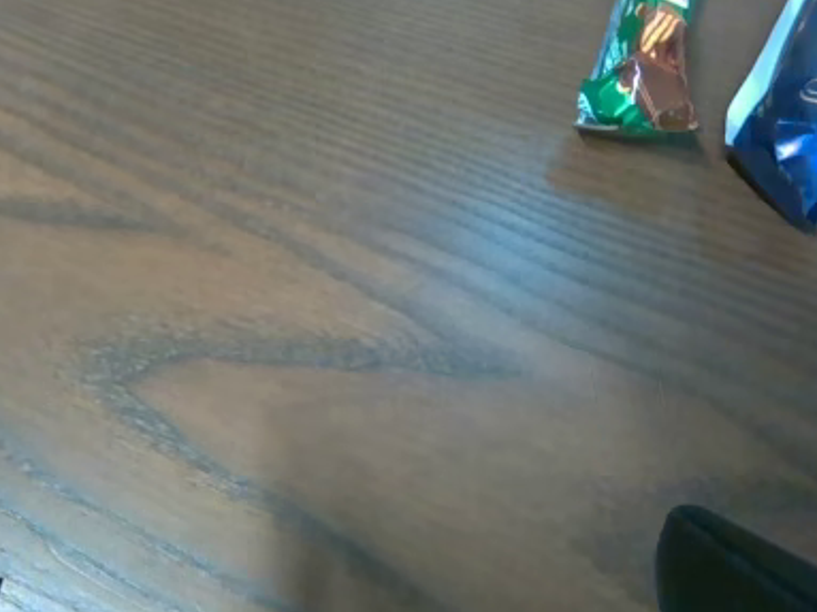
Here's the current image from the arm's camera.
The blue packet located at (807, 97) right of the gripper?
Yes.
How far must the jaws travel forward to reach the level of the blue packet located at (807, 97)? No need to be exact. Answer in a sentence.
For the fingertips to be even with the blue packet located at (807, 97), the arm must advance 12 centimetres.
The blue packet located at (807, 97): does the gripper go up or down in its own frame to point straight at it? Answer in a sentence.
For pointing at the blue packet located at (807, 97), the required vertical shift in gripper coordinates is up.
